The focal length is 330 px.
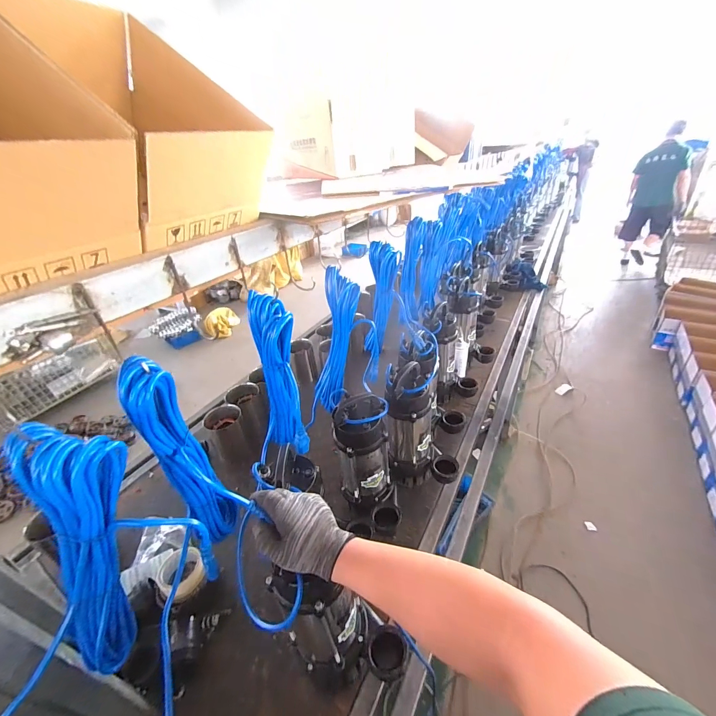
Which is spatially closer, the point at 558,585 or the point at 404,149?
the point at 404,149

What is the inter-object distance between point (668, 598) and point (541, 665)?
6.290ft

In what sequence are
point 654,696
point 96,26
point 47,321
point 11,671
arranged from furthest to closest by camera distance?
1. point 96,26
2. point 11,671
3. point 47,321
4. point 654,696

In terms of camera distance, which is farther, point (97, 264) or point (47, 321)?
point (97, 264)

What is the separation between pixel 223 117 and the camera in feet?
2.037

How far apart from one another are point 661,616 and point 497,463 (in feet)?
2.949

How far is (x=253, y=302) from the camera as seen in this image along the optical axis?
1.793 feet

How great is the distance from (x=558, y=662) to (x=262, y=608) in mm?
702

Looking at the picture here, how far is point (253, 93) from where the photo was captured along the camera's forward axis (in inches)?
67.03

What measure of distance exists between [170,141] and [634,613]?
2360 millimetres

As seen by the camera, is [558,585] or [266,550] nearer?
[266,550]

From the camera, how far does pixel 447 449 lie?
1078 millimetres

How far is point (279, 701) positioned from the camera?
63.1 cm

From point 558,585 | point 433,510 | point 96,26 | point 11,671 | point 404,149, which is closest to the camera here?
point 11,671

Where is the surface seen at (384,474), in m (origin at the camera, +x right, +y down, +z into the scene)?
(0.070, 0.307, 0.865)

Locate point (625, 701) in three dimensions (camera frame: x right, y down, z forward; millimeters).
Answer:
(188, 241, 230)

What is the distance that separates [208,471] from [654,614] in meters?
2.070

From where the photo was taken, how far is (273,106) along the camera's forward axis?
5.462 feet

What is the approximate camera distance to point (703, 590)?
1.433 m

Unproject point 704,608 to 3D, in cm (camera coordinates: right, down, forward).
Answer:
(147.0, 106.3, 139.1)

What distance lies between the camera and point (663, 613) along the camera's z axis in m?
1.452

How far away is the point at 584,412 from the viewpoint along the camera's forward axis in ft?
7.583

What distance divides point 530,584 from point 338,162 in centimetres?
183.4
